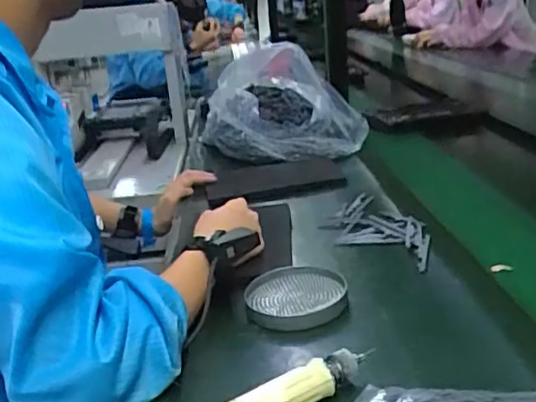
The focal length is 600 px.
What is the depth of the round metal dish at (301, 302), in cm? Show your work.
Edge pixels: (243, 300), (347, 294)
Real size ≈ 11.9 cm
Size in the image = √((347 - 243)² + (300 - 294)²) = 104 px
Depth = focal length · real size / size in the image = 600 · 11.9 / 104 = 68.7 cm
